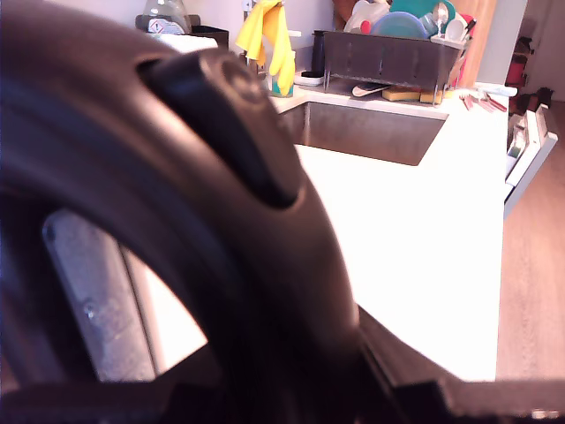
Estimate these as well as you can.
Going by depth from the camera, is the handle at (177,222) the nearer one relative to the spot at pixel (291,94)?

Yes.

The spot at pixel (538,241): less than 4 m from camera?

Yes.

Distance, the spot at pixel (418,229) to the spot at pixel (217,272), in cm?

45.7

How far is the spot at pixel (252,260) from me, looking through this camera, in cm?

6.3

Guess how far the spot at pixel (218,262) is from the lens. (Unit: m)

0.062

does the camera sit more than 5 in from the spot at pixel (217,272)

No.

